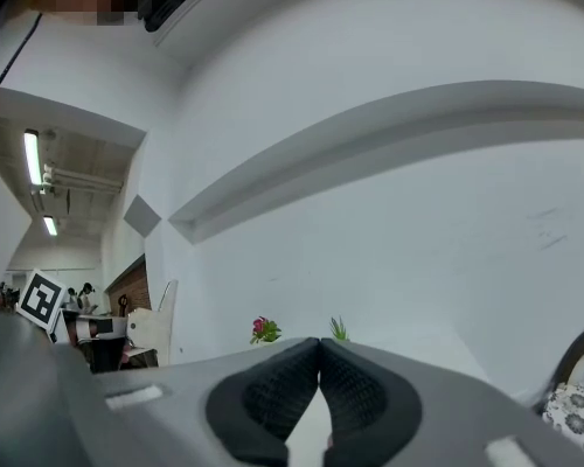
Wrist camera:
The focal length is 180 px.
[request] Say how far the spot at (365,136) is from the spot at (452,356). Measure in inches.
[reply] approx. 29.3 inches
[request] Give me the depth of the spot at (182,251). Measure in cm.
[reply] approx. 101.0 centimeters
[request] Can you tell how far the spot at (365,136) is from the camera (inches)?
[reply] approx. 22.4 inches
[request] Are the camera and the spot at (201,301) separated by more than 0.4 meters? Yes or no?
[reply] yes
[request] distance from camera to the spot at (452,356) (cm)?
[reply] approx. 26.4 centimeters
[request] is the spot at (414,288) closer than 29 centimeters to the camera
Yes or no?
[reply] no
